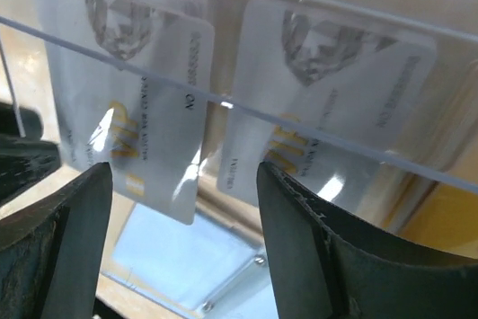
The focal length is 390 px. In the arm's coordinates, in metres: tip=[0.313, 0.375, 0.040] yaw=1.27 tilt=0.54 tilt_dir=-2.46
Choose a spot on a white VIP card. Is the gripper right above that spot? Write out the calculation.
White VIP card: pixel (333, 69)
Where the gripper would land: (185, 168)
Offset right in the image ≈ 0.044 m
Offset up in the image ≈ 0.047 m
Image right, in the arm's axes = (cos(yaw), sin(yaw)) = (cos(1.27), sin(1.27)) = (0.296, 0.955)
Image up, in the arm's axes = (-sin(yaw), cos(yaw)) = (-0.955, 0.296)
Move = offset right · image right + offset up · image up = 0.044 · (0.296, 0.955) + 0.047 · (-0.955, 0.296) = (-0.032, 0.056) m
Target = tip + move = (0.313, 0.375) + (-0.032, 0.056) = (0.281, 0.431) m
Distance to move = √((-0.032)² + 0.056²) = 0.064 m
Lined up (within 0.02 m)? 0.064 ≥ 0.02, so no
